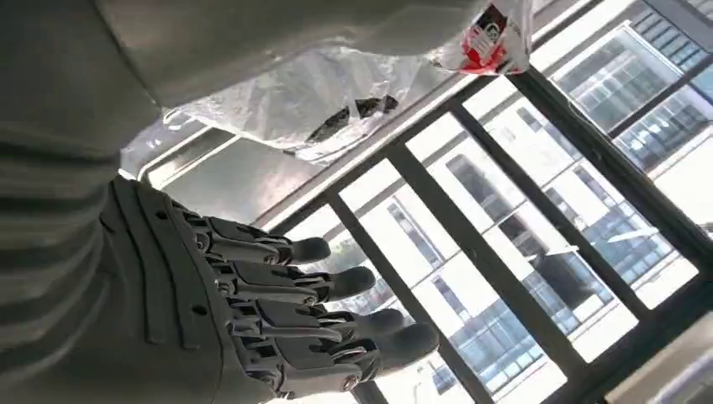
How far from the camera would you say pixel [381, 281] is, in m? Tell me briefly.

Along the camera's viewing axis, pixel [381, 281] is 2.687m out.

